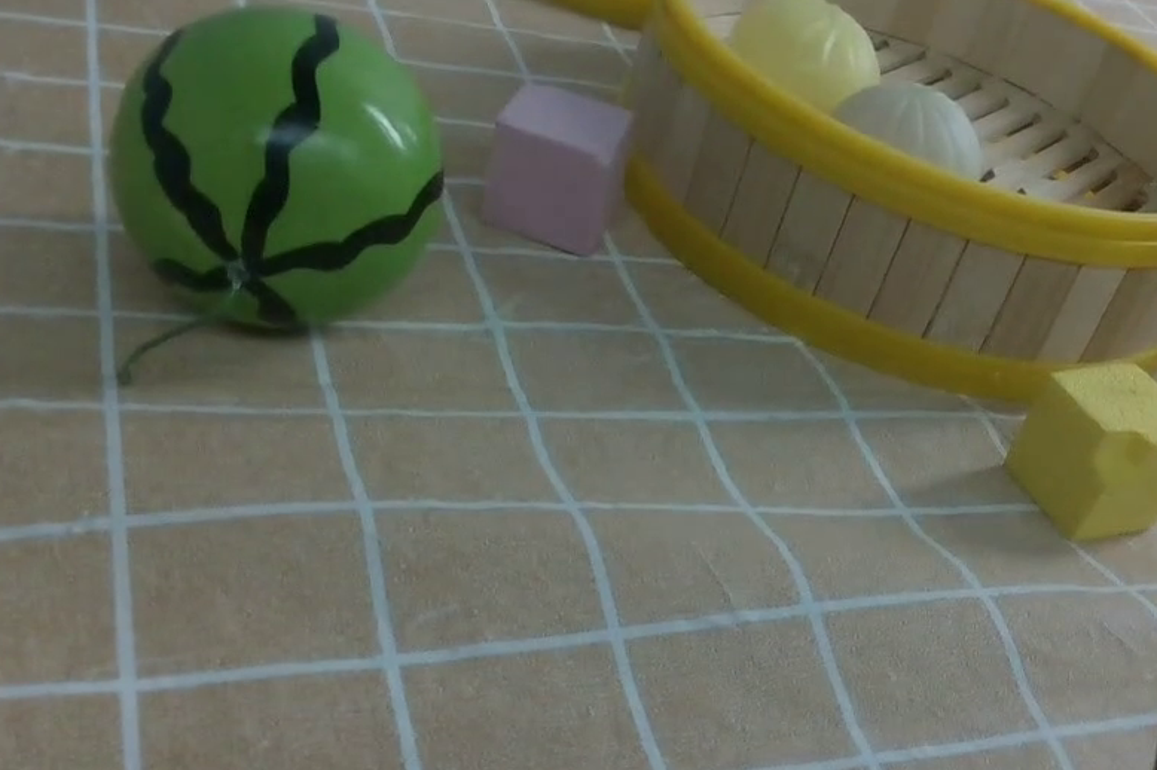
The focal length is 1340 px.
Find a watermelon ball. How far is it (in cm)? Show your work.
Position in the image: (274, 128)
Edges: (109, 167), (442, 167)
Apparent span = 442 - 109 = 333 px
True span ≈ 7.1 cm
Depth = focal length · true span / apparent span = 1340 · 7.1 / 333 = 28.6 cm
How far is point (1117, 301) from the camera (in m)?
0.41
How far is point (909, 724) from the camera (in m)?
0.30
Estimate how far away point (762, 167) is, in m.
0.39
